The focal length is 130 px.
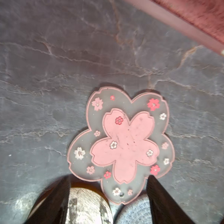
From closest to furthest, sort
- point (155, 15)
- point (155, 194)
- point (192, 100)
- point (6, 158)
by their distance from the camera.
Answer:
point (155, 194), point (6, 158), point (155, 15), point (192, 100)

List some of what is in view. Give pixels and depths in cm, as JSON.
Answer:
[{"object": "pink flower coaster", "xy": [121, 139], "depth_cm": 17.4}]

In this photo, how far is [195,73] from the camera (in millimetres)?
198

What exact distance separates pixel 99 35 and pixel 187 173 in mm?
235

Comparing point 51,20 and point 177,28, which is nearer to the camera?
point 51,20

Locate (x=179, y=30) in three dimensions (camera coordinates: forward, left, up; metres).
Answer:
(0.187, -0.099, 0.113)

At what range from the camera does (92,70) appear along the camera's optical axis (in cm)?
15.9

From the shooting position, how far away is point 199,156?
211 millimetres

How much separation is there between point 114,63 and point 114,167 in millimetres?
132

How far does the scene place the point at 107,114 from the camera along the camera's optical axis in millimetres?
167

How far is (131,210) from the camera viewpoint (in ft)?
0.604

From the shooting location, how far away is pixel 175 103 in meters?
0.193

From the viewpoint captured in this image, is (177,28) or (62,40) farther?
(177,28)

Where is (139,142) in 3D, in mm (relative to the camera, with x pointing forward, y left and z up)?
(181, -39, -40)

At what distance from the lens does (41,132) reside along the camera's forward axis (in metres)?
0.149

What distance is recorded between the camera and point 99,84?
163 millimetres

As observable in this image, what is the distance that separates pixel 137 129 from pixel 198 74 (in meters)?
0.127

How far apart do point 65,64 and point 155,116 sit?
137mm
